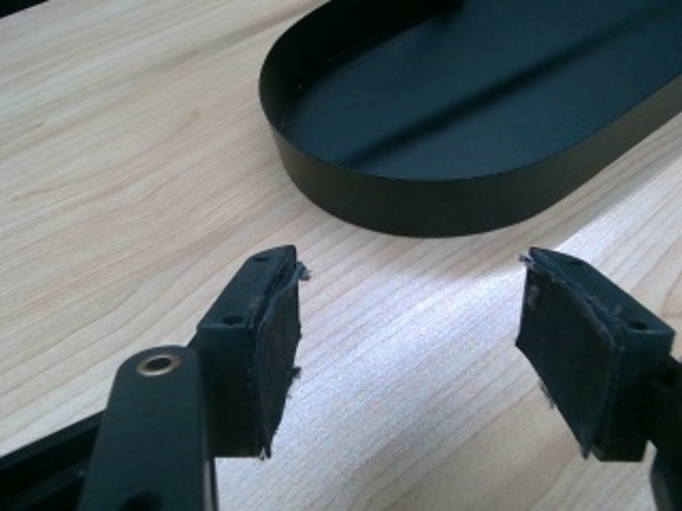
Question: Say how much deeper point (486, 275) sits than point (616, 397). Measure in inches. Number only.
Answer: 3.7

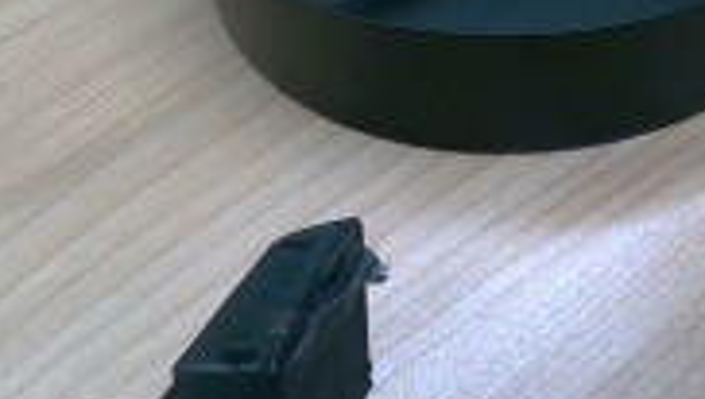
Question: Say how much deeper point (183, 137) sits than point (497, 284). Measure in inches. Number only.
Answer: 1.4

